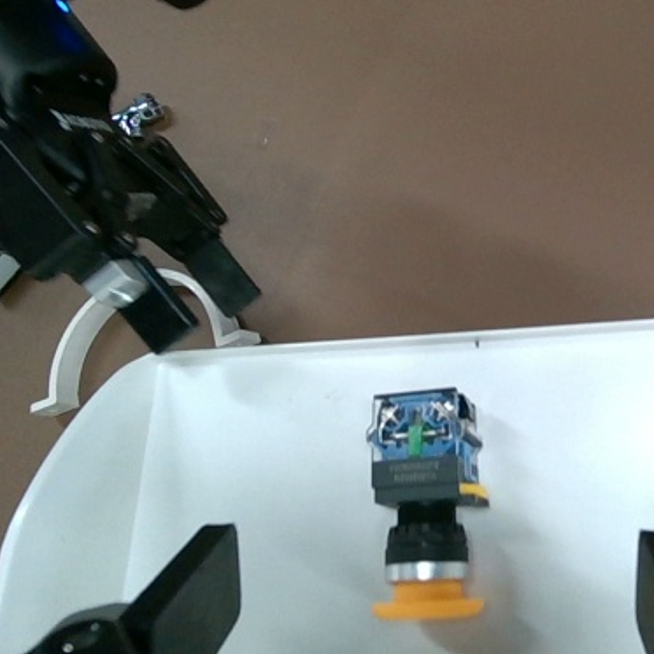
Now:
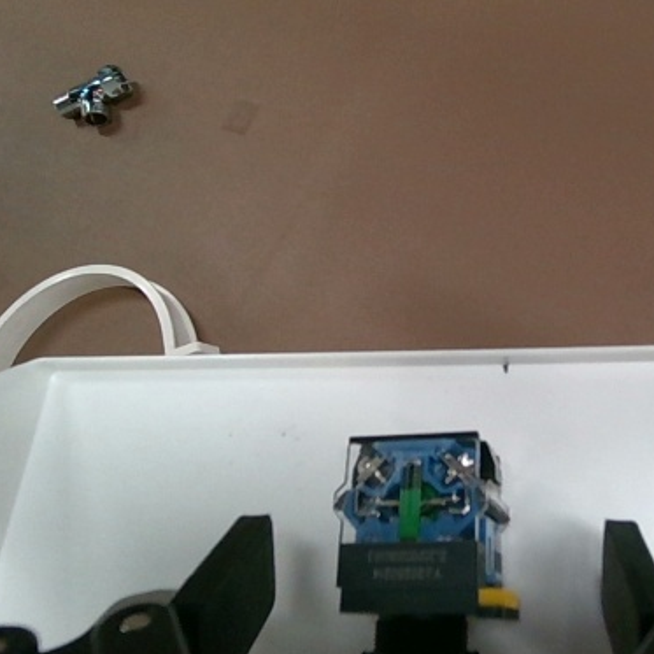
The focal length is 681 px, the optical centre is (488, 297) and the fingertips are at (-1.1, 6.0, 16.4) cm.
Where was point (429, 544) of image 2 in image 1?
[427, 458]
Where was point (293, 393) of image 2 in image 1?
[332, 369]
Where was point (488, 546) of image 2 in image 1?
[466, 459]
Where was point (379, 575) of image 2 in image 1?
[397, 479]
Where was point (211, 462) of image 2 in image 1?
[279, 419]
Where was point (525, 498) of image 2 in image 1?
[492, 430]
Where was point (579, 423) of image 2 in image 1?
[527, 379]
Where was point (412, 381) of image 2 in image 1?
[413, 355]
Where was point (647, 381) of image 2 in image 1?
[571, 349]
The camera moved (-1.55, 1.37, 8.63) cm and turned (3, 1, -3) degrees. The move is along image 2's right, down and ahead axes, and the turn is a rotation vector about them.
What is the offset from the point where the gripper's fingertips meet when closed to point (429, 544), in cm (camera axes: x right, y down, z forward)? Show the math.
Match in image 1: (427, 458)
Lens distortion: small
Without the rotation = (427, 458) rotated by (-3, -1, 3) degrees = (405, 493)
Shift in y = 493 − 544 = -51 px
Pixels from centre = 493 − 297 = 196 px
Depth = (focal length × move down − pixels from centre × move ahead) / shift = (681 × 1.37 − 196 × 8.63) / (-51) = (932.97 − 1691.48) / (-51) = -758.51 / (-51) = 14.9 cm
Right of the camera = (x − centre x) × depth / focal length = (429 − 488) × 14.9 / 681 = -1.3 cm
Down from the camera = (y − centre y) × depth / focal length = (544 − 297) × 14.9 / 681 = 5.4 cm
Offset = (right, down, depth) − fingertips = (-1.3, 5.4, 14.9) − (-1.1, 6.0, 16.4) = (-0.2, -0.6, -1.5) cm
Would closing now pinch that exact spot? yes
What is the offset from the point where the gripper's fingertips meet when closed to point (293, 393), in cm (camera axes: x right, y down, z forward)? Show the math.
Match in image 1: (332, 369)
Lens distortion: small
Without the rotation = (332, 369) rotated by (-3, -1, 3) degrees = (314, 397)
Shift in x = 314 − 293 = 21 px
Pixels from centre = 314 − 488 = -174 px
Depth = (focal length × move right − pixels from centre × move ahead) / shift = (681 × (-1.55) − (-174) × 8.63) / 21 = (-1055.55 − (-1501.62)) / 21 = 446.07 / 21 = 21.2 cm
Right of the camera = (x − centre x) × depth / focal length = (293 − 488) × 21.2 / 681 = -6.1 cm
Down from the camera = (y − centre y) × depth / focal length = (393 − 297) × 21.2 / 681 = 3.0 cm
Offset = (right, down, depth) − fingertips = (-6.1, 3.0, 21.2) − (-1.1, 6.0, 16.4) = (-5.0, -3.0, 4.8) cm
Would closing now pinch that exact spot? no
